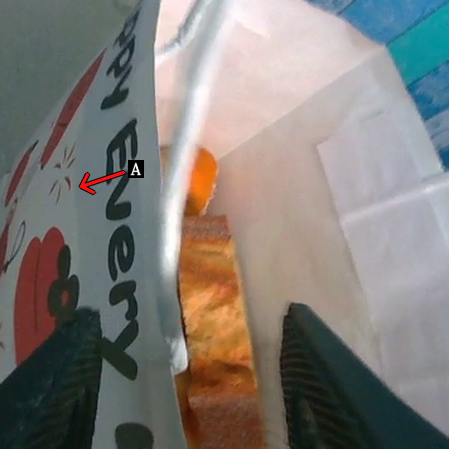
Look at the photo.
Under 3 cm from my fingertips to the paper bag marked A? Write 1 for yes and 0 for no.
0
